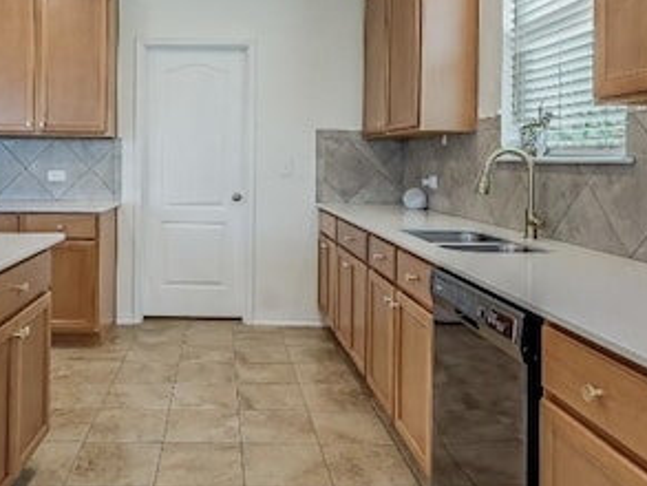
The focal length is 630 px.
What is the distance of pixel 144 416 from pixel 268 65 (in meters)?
2.57

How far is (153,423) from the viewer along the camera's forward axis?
2.94 metres

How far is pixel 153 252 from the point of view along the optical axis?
4.52m

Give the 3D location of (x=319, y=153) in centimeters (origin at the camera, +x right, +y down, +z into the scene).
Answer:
(-5, -66, 456)

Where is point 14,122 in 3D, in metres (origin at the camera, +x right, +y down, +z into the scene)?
(-2.05, -0.79, 3.87)

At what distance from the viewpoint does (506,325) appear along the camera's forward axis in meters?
1.67

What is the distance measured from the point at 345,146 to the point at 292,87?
0.58m

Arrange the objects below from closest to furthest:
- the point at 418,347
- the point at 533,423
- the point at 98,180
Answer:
the point at 533,423
the point at 418,347
the point at 98,180

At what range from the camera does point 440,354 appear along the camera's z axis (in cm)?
215

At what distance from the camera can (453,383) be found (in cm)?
205

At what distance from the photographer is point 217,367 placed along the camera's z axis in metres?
3.72

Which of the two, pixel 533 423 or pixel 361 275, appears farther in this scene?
pixel 361 275

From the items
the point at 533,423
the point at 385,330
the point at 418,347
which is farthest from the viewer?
the point at 385,330

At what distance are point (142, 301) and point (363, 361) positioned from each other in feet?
6.46

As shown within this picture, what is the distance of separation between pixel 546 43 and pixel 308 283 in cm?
248

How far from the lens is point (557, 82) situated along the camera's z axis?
2.64 meters

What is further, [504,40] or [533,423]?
[504,40]

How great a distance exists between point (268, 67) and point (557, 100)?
2.31 meters

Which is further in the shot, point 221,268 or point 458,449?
point 221,268

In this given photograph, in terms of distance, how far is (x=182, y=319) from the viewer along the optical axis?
4.63m

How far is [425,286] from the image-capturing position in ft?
7.54

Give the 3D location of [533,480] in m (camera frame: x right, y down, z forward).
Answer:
(0.47, 0.54, 1.64)

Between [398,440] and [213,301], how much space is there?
7.03 feet
